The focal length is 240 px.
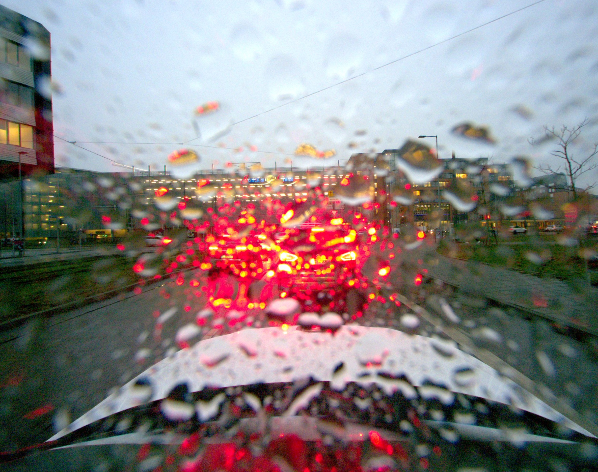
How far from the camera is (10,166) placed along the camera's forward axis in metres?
25.0

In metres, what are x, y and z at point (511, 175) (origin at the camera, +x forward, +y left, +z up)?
(13.65, -12.51, 3.52)

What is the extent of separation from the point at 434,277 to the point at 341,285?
4109 millimetres

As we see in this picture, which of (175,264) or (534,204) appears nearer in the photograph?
(175,264)

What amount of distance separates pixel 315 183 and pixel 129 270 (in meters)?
20.2

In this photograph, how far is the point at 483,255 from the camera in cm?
1097

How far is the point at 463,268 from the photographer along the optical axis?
27.4 feet

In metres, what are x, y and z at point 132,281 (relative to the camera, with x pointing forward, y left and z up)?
(7.85, 5.10, -1.37)

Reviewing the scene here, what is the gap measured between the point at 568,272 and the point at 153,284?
12.2 metres

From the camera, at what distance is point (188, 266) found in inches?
451

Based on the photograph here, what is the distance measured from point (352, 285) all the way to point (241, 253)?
6449 mm

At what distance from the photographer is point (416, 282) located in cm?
736

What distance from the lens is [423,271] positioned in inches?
335

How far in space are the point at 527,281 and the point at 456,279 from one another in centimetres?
159

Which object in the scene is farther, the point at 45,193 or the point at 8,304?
the point at 45,193

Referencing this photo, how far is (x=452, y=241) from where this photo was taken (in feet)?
68.1

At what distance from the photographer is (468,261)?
947 cm

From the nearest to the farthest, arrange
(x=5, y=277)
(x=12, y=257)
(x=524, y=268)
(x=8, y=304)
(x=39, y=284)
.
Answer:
1. (x=8, y=304)
2. (x=524, y=268)
3. (x=39, y=284)
4. (x=5, y=277)
5. (x=12, y=257)

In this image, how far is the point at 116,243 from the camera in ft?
189

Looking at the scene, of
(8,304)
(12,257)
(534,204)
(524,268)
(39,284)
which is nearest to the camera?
(8,304)

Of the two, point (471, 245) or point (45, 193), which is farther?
point (45, 193)

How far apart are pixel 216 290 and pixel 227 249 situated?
172cm

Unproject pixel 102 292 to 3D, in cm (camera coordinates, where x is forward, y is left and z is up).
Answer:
(649, 492, -141)
